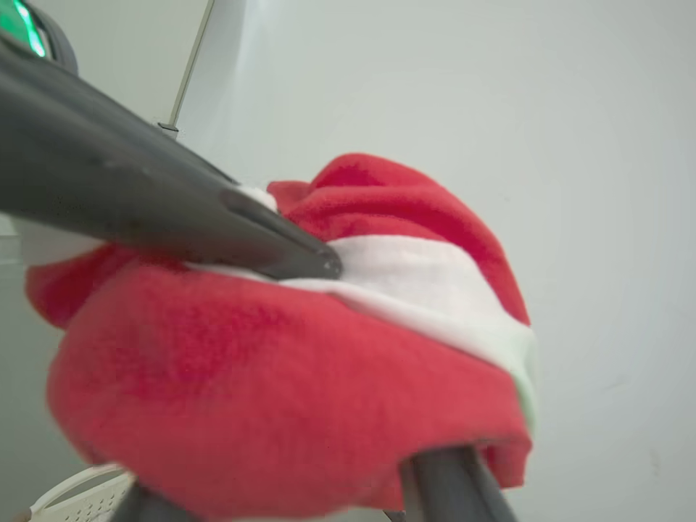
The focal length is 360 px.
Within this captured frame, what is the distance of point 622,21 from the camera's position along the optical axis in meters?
0.492

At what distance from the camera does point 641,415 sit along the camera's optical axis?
47.5 centimetres

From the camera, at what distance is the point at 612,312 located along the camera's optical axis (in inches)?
19.59

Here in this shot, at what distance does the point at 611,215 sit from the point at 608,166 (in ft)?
0.219

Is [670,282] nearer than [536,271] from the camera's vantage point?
Yes

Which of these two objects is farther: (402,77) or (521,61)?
(402,77)

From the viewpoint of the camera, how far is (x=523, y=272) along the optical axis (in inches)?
22.10

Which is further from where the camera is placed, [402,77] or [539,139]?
[402,77]

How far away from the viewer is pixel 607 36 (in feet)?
1.644

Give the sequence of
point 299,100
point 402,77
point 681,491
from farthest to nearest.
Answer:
point 299,100 → point 402,77 → point 681,491

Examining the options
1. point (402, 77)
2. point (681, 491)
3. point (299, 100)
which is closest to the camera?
point (681, 491)

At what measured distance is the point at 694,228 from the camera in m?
0.449

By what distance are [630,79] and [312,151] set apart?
21.84 inches

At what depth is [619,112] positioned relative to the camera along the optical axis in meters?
0.495

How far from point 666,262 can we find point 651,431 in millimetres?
227

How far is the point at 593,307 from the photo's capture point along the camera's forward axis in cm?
51.0

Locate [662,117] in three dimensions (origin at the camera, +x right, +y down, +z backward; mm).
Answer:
(397, -182, -468)

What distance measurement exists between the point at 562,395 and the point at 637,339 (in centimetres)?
12.7

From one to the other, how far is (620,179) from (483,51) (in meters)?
0.288

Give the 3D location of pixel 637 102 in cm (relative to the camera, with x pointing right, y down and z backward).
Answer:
(37.6, -20.6, -48.3)

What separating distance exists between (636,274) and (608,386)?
159mm

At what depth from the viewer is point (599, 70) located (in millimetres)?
507

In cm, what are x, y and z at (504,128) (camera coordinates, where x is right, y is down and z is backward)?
(24.2, -20.5, -57.9)
